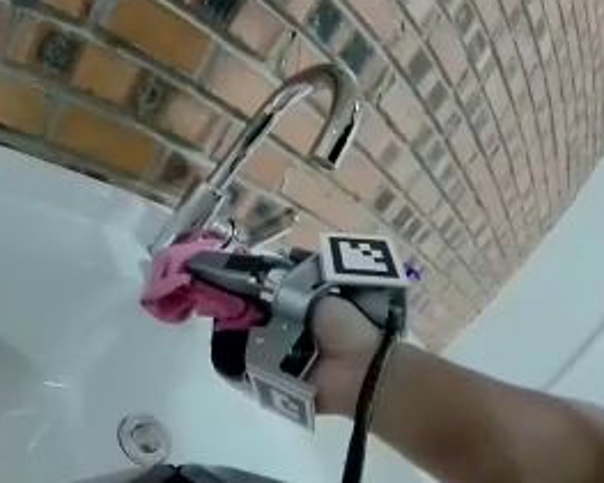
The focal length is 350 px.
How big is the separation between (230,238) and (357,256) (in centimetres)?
15.8

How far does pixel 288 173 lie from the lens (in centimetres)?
50.3

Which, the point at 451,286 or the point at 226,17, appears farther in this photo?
the point at 451,286

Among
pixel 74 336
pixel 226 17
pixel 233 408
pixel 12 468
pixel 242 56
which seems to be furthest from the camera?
pixel 233 408

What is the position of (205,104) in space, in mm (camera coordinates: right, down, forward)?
(-100, -158, 377)

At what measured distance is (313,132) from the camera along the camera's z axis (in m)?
0.488

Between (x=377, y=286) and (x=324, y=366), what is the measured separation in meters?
0.072

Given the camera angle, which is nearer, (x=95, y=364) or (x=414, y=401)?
(x=414, y=401)

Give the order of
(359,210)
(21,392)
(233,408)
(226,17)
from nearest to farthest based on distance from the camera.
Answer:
1. (21,392)
2. (226,17)
3. (233,408)
4. (359,210)

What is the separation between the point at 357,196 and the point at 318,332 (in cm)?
39.0

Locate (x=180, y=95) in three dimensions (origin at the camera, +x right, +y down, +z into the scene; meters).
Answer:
(-0.122, -0.163, 0.354)

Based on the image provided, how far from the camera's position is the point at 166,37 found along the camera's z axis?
31.3 centimetres

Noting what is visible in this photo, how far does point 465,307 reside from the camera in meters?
1.268

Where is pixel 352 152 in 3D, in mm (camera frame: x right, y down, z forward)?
(78, -132, 551)

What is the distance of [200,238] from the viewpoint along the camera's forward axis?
1.209ft

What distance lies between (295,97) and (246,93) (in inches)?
3.88

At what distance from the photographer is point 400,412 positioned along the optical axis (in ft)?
0.736

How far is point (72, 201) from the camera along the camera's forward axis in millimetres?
312

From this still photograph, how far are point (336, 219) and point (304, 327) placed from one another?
0.378 m

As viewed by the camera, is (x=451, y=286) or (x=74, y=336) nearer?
(x=74, y=336)

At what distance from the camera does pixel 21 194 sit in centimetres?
27.0

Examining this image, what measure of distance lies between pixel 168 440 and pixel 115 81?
1.321 feet

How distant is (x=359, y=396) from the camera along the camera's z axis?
0.221 m
